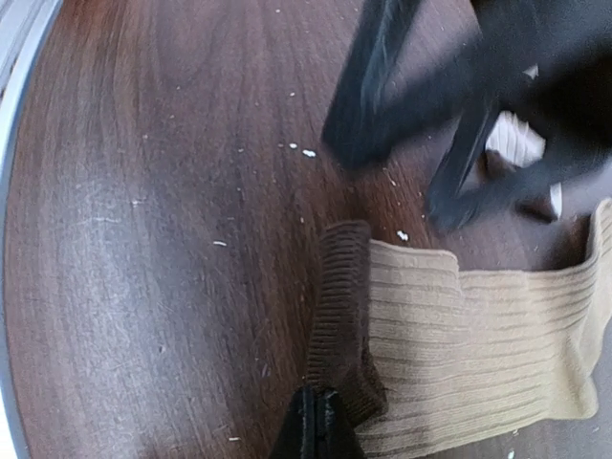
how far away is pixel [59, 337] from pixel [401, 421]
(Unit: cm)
12.1
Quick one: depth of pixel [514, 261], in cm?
14.4
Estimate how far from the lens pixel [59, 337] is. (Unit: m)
0.079
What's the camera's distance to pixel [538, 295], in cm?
14.0
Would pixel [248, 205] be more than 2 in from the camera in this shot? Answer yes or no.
yes
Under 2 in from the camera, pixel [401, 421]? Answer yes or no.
no
